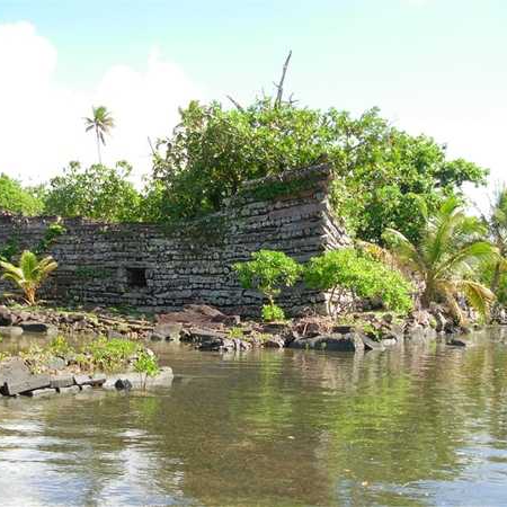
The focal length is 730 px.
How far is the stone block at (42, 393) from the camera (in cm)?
871.1
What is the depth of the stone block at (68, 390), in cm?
902.0
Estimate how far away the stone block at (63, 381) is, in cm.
902.3
